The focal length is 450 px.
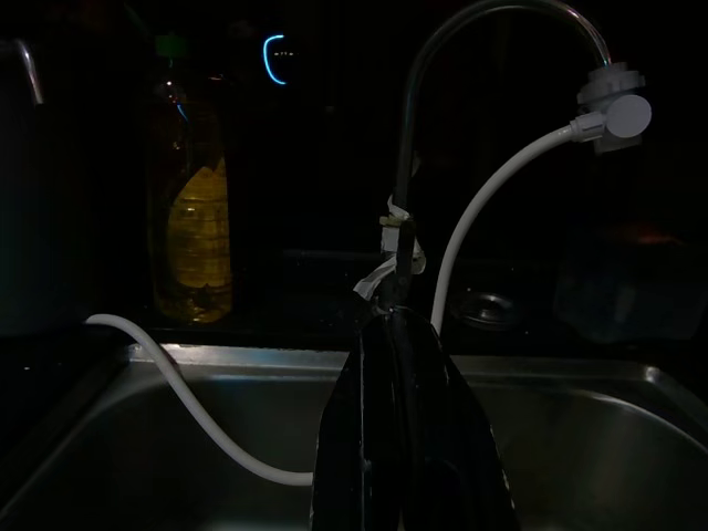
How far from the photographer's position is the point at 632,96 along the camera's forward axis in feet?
1.029

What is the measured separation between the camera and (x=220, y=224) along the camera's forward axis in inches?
17.25

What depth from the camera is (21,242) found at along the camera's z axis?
37.1 cm

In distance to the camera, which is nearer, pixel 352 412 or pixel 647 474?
pixel 352 412

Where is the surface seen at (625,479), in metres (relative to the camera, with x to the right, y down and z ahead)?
(0.247, 0.201, 0.409)

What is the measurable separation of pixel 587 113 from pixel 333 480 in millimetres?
370

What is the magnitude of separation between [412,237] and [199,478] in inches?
12.00

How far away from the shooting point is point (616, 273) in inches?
17.68

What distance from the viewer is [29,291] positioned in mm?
387

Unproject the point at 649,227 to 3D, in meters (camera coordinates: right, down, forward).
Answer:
(0.314, -0.033, 0.476)

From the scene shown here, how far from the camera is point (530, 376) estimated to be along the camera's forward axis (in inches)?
17.36

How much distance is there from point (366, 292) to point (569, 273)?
230 millimetres

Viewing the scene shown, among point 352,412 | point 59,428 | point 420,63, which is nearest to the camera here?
point 352,412

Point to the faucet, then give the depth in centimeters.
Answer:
(407, 122), 41.2 centimeters

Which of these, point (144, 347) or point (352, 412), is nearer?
point (352, 412)

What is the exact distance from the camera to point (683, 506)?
0.375 meters

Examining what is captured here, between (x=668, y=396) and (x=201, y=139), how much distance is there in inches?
19.62

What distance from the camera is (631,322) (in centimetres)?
46.7
